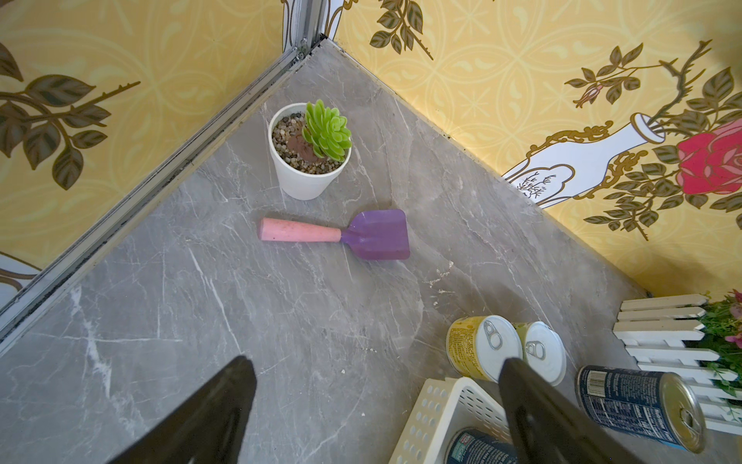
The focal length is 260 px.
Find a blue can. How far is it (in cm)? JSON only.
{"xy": [642, 403], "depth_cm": 35.0}
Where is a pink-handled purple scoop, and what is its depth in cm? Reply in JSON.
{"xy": [375, 236], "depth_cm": 36.7}
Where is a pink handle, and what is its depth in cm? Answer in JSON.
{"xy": [276, 229], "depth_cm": 30.3}
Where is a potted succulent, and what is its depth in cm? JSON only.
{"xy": [310, 134], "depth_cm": 27.3}
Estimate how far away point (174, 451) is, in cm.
6.2
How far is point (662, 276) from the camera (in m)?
0.576
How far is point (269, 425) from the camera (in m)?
0.269
